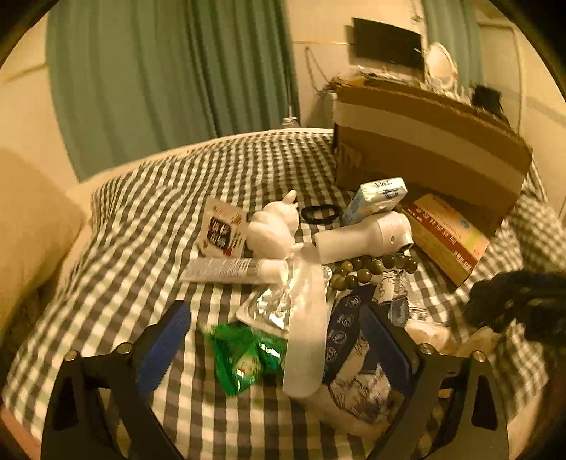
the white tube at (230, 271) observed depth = 19.2 centimeters
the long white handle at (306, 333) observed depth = 14.0 centimeters
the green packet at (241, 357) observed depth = 12.4 centimeters
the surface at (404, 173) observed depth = 22.2 centimeters
